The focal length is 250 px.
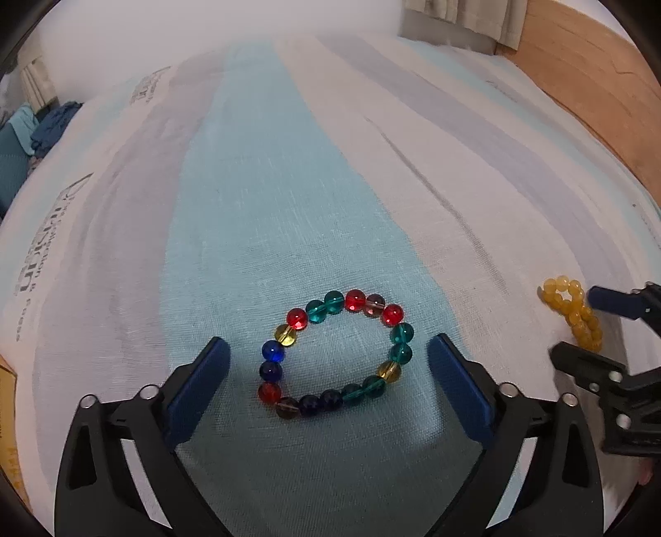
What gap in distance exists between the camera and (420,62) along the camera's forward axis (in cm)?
48.7

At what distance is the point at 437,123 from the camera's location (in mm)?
261

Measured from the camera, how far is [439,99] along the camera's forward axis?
32.8 cm

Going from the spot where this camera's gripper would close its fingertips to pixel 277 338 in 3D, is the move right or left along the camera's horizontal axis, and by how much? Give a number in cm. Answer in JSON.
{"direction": "left", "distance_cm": 2.2}

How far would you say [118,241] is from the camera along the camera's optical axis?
0.477 ft

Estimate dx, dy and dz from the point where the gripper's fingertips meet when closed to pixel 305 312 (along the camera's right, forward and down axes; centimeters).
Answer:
(-1.0, -1.7, -1.6)

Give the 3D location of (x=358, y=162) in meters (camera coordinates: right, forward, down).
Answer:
(0.024, 0.193, -0.089)

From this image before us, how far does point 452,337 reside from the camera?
11.0 centimetres

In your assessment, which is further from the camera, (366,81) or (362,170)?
(366,81)

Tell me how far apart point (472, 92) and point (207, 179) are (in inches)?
22.79

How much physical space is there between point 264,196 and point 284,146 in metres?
0.075

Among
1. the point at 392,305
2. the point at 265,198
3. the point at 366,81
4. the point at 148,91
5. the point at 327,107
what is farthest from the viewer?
the point at 148,91

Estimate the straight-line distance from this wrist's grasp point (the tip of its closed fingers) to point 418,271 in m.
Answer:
0.060

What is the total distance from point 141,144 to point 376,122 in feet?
1.007

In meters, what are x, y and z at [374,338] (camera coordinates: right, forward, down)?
(0.021, 0.110, 0.030)

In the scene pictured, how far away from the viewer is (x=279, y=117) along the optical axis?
251mm

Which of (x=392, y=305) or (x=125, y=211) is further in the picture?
(x=125, y=211)

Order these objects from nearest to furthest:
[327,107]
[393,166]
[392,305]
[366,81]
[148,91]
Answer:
[392,305] → [393,166] → [327,107] → [366,81] → [148,91]

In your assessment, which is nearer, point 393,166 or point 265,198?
point 265,198

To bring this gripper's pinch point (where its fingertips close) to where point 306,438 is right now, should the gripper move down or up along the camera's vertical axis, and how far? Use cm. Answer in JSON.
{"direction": "down", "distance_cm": 3.3}

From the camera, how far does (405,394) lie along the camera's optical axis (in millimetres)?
96

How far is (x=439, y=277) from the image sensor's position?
12.9 centimetres

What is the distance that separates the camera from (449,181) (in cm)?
18.3

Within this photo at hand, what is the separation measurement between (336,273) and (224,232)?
7.5 centimetres

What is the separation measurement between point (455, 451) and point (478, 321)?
6.7cm

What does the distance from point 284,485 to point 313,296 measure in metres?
0.089

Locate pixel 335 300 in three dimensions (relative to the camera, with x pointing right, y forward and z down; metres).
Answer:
(0.003, 0.115, 0.013)
